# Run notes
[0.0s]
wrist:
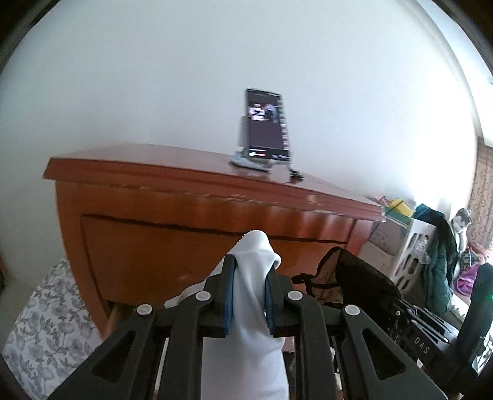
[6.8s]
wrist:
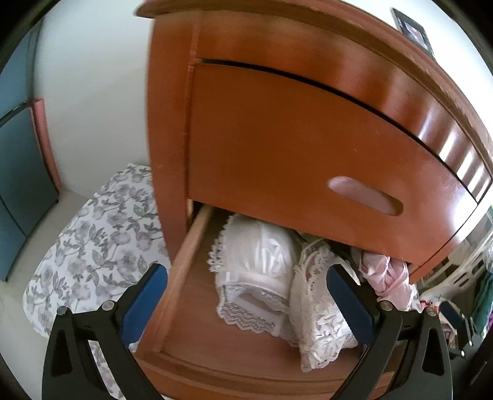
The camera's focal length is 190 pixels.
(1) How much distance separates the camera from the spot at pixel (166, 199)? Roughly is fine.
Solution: Roughly 218mm
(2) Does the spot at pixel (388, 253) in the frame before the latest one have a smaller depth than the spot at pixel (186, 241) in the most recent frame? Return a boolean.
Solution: False
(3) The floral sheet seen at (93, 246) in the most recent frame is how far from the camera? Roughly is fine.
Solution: Roughly 395mm
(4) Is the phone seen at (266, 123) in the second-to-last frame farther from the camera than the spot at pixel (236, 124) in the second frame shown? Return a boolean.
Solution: True
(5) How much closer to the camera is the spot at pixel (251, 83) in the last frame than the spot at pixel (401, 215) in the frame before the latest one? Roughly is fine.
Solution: 425mm
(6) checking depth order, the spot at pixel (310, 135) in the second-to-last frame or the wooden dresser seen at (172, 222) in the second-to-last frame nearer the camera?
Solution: The wooden dresser seen at (172, 222) in the second-to-last frame
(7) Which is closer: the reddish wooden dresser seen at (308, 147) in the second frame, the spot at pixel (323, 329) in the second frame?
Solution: The reddish wooden dresser seen at (308, 147) in the second frame
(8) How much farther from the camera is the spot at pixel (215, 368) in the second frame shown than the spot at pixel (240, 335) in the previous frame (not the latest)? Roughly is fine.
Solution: 75mm
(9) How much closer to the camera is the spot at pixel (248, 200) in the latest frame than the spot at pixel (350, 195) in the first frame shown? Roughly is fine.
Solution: 69mm
